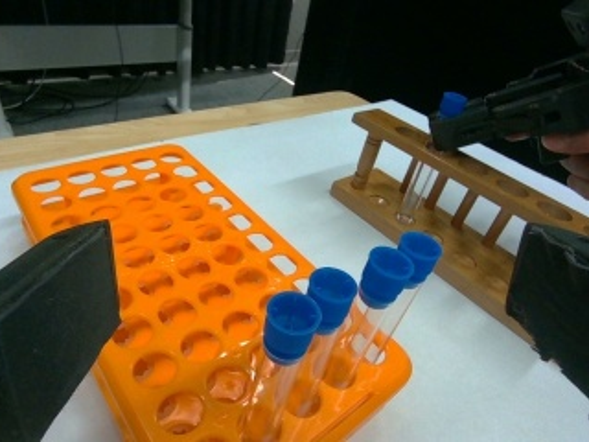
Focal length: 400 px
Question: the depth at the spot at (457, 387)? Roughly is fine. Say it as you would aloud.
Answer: Two hundred forty-nine millimetres.

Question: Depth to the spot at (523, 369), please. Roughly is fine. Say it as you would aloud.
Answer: Two hundred seventy-one millimetres.

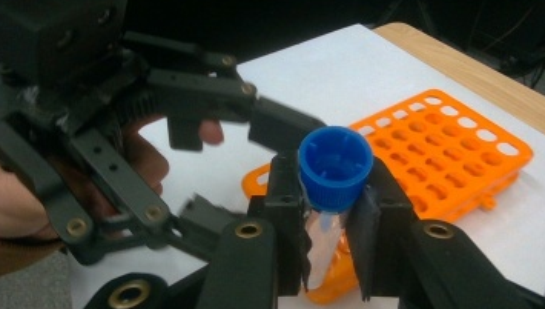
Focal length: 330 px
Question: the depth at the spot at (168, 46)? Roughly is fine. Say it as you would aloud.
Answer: One hundred seventy millimetres.

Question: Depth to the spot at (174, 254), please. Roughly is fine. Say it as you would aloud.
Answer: Three hundred eight millimetres.

